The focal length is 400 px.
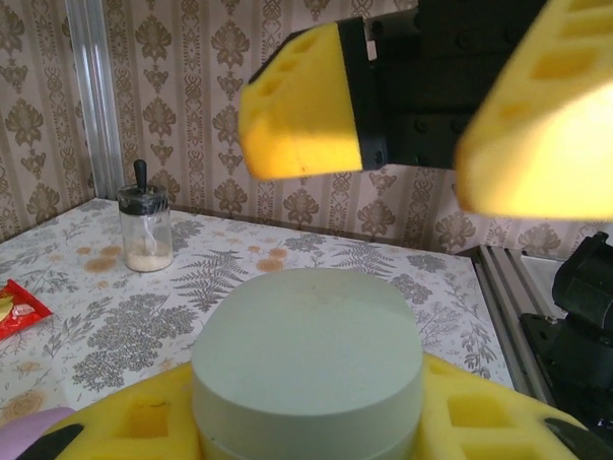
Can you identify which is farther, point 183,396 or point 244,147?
point 244,147

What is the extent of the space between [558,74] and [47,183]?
0.775 meters

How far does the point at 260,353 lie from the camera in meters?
0.067

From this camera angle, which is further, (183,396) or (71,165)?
(71,165)

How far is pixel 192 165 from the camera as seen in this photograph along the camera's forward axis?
0.760 metres

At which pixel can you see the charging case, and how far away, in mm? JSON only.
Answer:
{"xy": [307, 369], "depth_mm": 63}

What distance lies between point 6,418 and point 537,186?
42.0 centimetres

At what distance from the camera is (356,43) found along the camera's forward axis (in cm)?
15.0

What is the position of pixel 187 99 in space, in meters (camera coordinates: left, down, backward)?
(0.215, -0.236, -0.710)

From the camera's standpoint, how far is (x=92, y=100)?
0.721 metres

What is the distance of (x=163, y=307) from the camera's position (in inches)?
18.78

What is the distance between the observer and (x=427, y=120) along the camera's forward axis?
15.9cm

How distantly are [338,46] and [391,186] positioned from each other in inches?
22.32

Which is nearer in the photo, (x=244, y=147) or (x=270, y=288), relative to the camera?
(x=270, y=288)

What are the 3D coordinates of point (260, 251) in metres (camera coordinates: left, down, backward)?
(0.073, 0.033, -0.622)

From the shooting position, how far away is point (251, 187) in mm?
753

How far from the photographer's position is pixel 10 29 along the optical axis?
569 mm

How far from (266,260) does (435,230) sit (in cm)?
31.6
